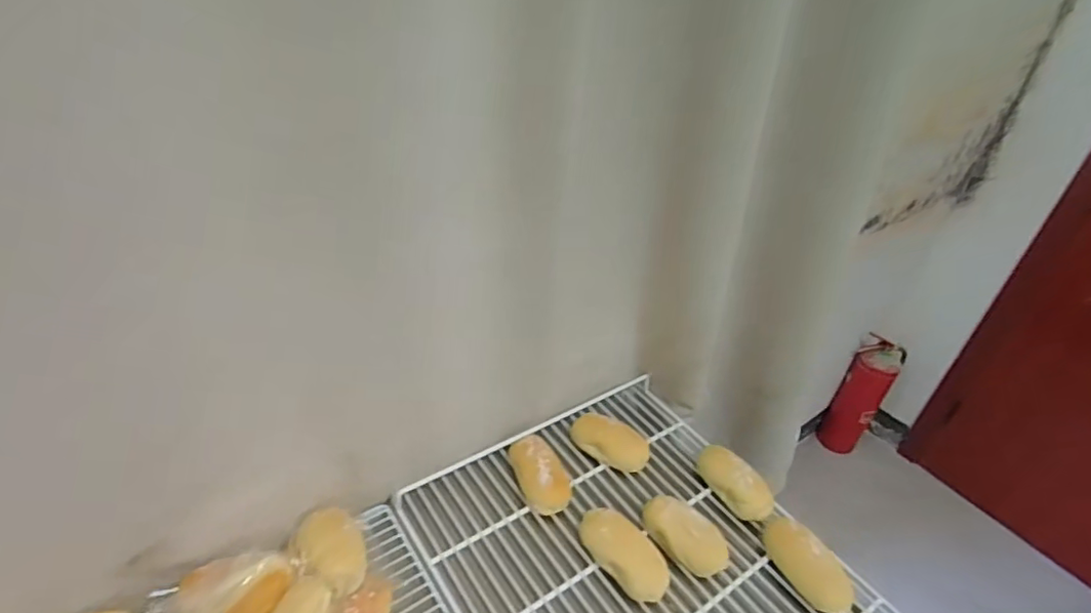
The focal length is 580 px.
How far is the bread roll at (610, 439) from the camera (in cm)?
92.6
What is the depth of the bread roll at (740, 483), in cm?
88.4
